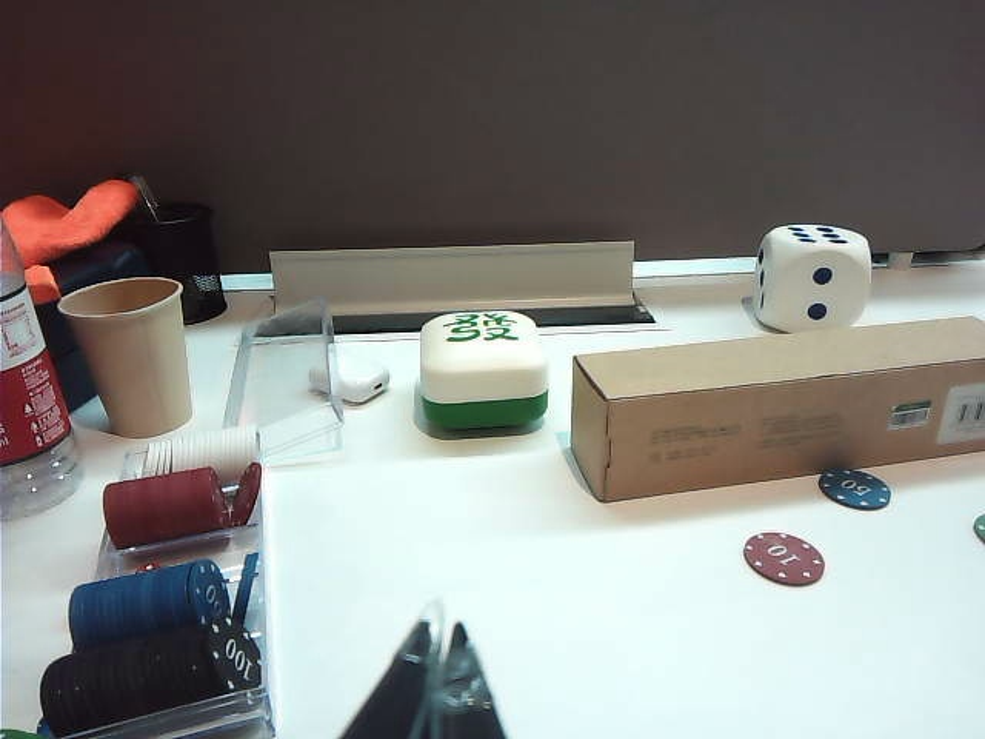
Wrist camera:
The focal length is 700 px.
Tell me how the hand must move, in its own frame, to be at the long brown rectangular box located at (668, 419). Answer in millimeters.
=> 98 right, 133 down, 265 forward
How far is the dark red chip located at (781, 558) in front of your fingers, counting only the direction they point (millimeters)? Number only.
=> 204
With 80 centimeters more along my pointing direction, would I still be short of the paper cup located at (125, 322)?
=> Nope
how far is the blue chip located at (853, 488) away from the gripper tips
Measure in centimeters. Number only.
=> 38.2
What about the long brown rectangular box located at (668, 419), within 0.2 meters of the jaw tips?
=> Nope
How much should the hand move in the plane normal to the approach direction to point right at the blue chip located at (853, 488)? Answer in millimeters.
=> 210 right, 180 down
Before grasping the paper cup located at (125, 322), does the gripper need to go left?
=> Yep
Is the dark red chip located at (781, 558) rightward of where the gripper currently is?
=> Yep
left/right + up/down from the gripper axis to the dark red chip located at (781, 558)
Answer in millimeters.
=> 148 right, 177 down
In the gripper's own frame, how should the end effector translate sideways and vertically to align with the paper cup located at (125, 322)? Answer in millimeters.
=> 234 left, 108 down
